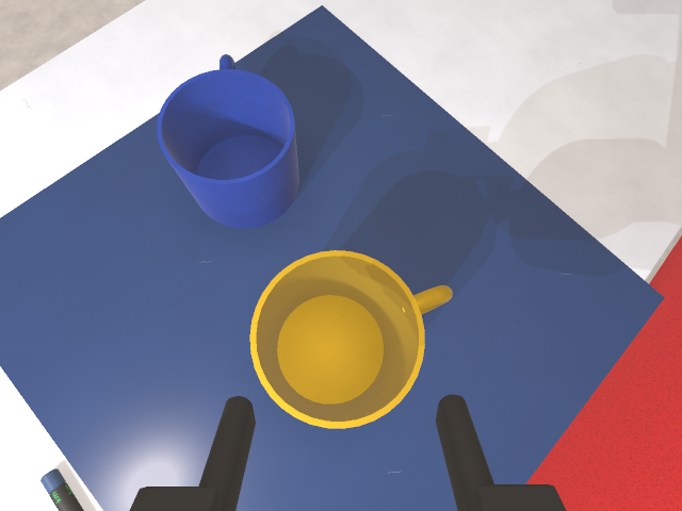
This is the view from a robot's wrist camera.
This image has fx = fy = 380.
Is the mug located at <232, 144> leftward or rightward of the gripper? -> left
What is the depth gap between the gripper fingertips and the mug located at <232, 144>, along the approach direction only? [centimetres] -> 25.4 centimetres
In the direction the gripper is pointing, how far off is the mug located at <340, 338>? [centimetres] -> 13.7 centimetres
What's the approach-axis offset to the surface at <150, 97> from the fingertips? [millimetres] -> 289 millimetres
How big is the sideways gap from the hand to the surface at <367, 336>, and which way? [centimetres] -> 1.8 centimetres to the right
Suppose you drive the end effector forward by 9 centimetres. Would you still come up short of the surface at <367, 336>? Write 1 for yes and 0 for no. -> 1
